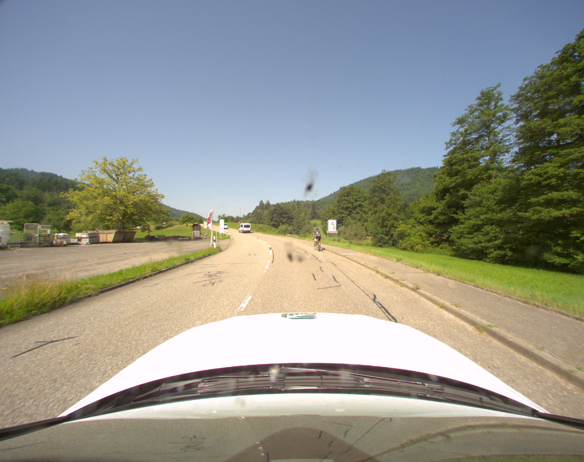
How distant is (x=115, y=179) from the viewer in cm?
2820

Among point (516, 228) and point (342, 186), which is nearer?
point (516, 228)

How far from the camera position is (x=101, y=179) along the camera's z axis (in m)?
27.0

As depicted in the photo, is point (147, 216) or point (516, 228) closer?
point (516, 228)

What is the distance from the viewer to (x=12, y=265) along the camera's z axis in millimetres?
9739

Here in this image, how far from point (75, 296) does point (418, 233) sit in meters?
40.3

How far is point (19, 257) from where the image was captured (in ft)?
40.5

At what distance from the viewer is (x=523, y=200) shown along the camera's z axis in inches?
859

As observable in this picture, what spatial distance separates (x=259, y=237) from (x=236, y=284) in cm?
3340

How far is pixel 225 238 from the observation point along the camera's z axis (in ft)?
126

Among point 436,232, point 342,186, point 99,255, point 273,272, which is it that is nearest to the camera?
point 273,272

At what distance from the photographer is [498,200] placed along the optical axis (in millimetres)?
23184

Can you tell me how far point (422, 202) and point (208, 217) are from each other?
3824 cm

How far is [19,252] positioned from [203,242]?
51.0 feet

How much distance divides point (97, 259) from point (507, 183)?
1413 inches

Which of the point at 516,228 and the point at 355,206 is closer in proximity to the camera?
the point at 516,228

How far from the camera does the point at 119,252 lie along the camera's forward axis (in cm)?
1579

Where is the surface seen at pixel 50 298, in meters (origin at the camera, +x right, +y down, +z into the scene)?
(-5.29, 1.46, 4.71)

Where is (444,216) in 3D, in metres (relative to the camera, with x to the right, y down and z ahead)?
(22.60, -1.93, 33.28)

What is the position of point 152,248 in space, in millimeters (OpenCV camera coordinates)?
(-13155, 1654, 20071)

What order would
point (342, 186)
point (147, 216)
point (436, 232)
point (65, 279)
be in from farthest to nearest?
point (342, 186) → point (436, 232) → point (147, 216) → point (65, 279)

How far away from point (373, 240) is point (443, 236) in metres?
13.5

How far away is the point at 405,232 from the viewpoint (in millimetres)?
37961
